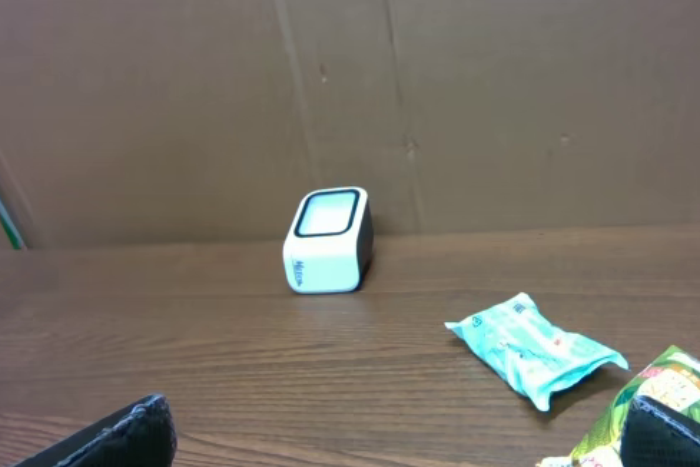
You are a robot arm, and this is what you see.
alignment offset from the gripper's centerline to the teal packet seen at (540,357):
10.8 cm to the right; 14.8 cm down
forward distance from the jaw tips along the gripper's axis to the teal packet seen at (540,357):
21.5 cm
